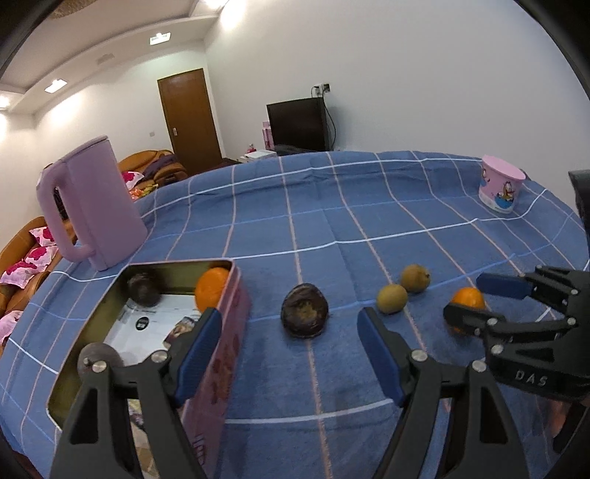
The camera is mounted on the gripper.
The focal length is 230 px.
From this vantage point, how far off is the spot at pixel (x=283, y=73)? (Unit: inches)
63.5 in
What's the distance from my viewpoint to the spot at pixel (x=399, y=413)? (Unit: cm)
10.7 cm
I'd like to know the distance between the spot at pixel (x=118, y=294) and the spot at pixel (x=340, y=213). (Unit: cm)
31.2 cm
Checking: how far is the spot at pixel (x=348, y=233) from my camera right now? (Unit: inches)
11.1 in
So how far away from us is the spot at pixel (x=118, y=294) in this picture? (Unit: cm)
19.7 cm
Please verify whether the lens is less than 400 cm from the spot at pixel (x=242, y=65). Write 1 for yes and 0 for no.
1
